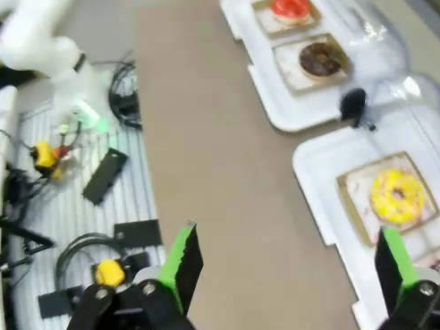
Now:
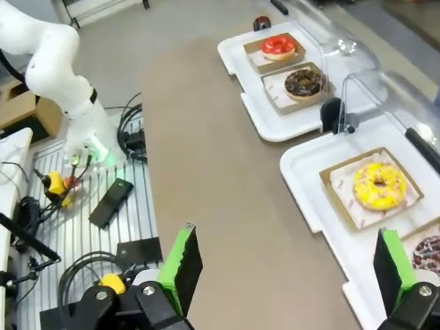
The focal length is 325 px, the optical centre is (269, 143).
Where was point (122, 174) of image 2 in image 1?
[115, 143]
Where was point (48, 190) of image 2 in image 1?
[37, 163]
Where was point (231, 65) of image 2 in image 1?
[236, 28]
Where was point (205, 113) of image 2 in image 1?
[208, 85]
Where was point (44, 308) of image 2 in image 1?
[41, 292]
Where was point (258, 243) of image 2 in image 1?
[267, 249]
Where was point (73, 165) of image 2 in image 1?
[62, 134]
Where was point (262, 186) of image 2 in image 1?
[272, 183]
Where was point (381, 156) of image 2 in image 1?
[401, 162]
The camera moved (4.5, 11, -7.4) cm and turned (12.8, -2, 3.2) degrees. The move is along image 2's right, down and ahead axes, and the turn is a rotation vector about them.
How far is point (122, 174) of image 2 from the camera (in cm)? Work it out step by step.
Same point in image 1: (115, 143)
Lens distortion: too large to triangulate
Depth by eye ≈ 86.2 cm
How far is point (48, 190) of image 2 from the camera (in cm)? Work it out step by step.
Same point in image 1: (37, 163)
Lens distortion: too large to triangulate
Depth by eye ≈ 75.0 cm
